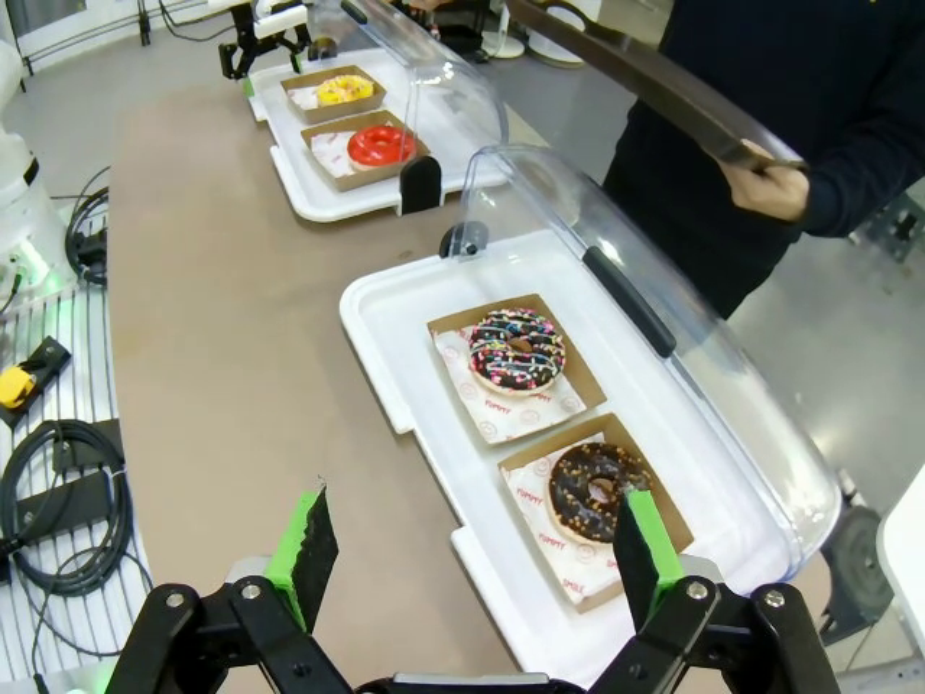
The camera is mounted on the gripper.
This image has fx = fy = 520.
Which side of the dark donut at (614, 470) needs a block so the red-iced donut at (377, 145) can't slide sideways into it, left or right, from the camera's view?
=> left
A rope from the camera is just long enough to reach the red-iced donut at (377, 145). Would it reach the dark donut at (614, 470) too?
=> yes
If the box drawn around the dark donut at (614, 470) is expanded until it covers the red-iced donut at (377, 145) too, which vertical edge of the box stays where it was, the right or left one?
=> right
